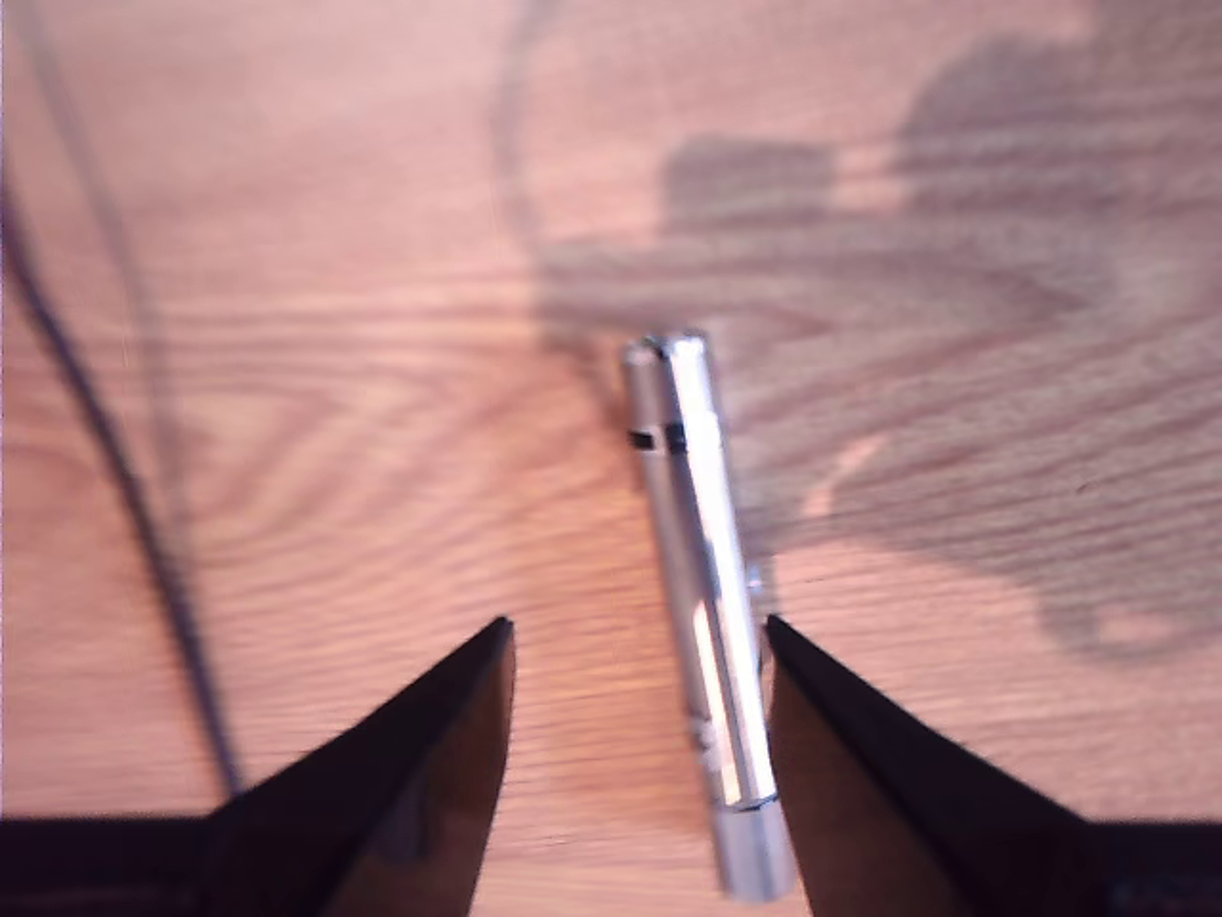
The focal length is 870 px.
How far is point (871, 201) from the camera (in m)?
0.146
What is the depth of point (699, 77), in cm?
15.0
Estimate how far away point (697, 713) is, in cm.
16.5
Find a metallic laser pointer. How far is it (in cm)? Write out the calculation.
Location: (669, 367)
Edge pixels: (675, 624), (750, 611)
Span in pixels = √((750 - 675)² + (624 - 611)²) = 76 px
Real span ≈ 1.4 cm
Depth = focal length × real span / span in pixels = 870 × 1.4 / 76 = 16.0 cm
